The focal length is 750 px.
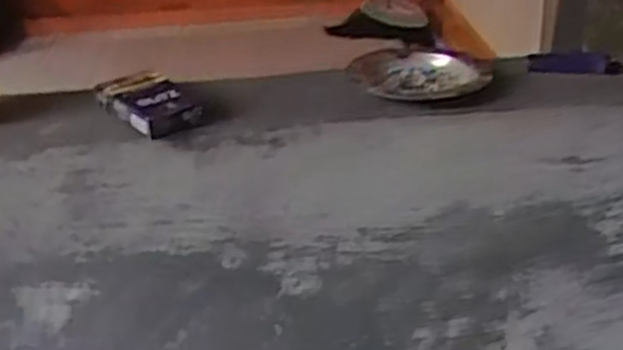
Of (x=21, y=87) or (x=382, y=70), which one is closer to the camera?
(x=382, y=70)

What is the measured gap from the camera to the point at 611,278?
675 millimetres

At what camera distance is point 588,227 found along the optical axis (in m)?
0.647

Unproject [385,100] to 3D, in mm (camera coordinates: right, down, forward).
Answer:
(57, -58, 578)

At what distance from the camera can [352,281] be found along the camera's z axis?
2.142 ft

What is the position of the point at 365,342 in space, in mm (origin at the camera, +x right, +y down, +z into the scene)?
(49, 153, 689)

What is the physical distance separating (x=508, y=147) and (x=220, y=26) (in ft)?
5.587

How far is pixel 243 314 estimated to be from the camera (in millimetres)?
667

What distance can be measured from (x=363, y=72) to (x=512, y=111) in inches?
4.84

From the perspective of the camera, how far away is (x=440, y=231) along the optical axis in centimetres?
63.6

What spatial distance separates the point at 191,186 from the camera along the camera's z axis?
0.597 m

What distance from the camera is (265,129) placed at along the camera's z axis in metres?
0.584

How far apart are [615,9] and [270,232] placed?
804 mm

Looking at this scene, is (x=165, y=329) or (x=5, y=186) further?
(x=165, y=329)

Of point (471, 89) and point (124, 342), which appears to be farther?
point (124, 342)

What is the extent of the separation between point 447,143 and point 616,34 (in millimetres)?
747

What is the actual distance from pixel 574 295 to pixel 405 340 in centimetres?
15.7

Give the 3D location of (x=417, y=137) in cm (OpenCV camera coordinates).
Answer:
(8.3, -3.0, 58.9)

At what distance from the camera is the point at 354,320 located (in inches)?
26.53

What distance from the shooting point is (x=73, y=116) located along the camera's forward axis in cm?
62.5

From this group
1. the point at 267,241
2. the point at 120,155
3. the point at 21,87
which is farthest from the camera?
the point at 21,87

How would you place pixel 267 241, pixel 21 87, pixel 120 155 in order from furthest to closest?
1. pixel 21 87
2. pixel 267 241
3. pixel 120 155

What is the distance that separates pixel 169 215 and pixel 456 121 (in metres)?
0.242
